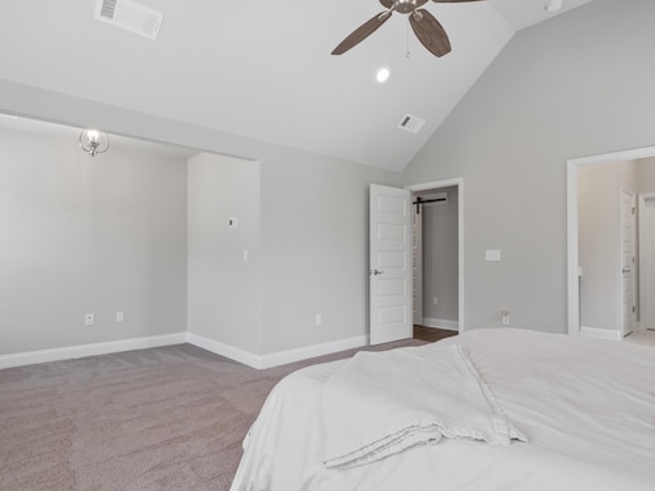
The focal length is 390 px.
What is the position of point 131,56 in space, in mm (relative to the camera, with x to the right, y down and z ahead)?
(-1440, -1387, 2871)

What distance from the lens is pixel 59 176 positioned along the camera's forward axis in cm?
453

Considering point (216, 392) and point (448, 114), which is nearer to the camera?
point (216, 392)

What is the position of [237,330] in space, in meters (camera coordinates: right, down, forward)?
(-1.03, 0.97, 4.45)

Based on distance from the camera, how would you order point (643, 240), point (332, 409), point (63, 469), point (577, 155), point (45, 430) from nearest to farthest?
1. point (332, 409)
2. point (63, 469)
3. point (45, 430)
4. point (577, 155)
5. point (643, 240)

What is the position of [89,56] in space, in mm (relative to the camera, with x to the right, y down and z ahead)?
(-1680, -1333, 2761)

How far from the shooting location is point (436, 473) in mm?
1162

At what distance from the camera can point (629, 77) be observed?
3.68m

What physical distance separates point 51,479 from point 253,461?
128 centimetres

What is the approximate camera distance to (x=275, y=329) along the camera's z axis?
13.7ft

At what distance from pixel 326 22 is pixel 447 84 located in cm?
192

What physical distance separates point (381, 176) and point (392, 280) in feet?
4.72

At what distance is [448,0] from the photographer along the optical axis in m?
2.08

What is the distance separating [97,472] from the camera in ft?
7.10

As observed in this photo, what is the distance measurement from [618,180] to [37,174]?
705cm

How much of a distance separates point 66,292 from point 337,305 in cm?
318

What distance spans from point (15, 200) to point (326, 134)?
3476 millimetres

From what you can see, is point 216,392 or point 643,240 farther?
point 643,240

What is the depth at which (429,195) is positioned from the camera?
634 cm

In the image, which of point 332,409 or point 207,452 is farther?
point 207,452

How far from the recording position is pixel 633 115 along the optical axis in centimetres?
367

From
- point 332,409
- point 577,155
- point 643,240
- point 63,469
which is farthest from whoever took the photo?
point 643,240

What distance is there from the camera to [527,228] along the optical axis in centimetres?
437
